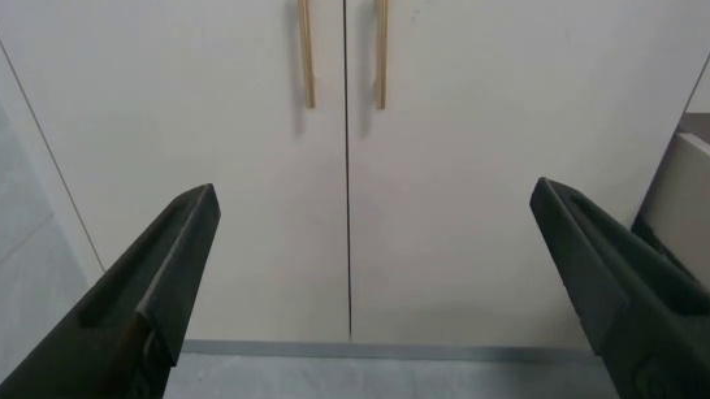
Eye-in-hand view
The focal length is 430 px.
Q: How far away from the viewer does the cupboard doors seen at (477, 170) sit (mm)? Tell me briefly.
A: 530 mm from the camera.
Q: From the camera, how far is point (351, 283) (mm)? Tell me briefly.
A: 642 mm from the camera.
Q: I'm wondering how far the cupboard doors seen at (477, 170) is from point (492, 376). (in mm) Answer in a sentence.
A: The distance is about 457 mm.
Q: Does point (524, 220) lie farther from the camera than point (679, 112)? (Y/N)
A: Y
